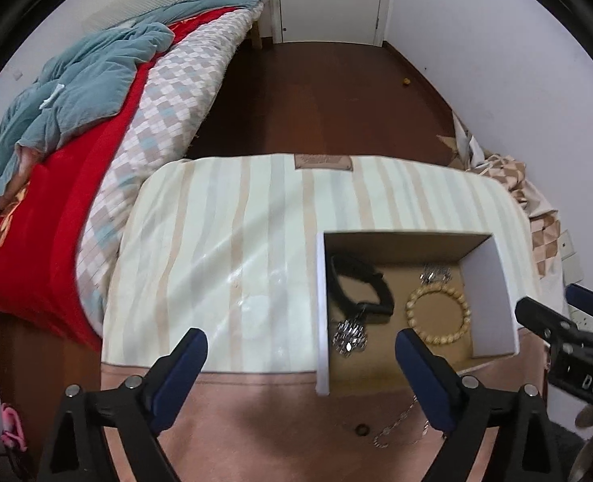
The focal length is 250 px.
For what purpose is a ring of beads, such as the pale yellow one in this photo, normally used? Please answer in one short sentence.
It is normally worn around the wrist as a bracelet.

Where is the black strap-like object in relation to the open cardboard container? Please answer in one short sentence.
The black strap-like object is inside the open cardboard container.

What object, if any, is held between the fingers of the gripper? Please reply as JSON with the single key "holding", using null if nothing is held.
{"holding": null}

Please compute the straight-line distance between the point at (292, 450) and the open cardboard box at (495, 293). [centimetres]
Roughly 24.5 cm.

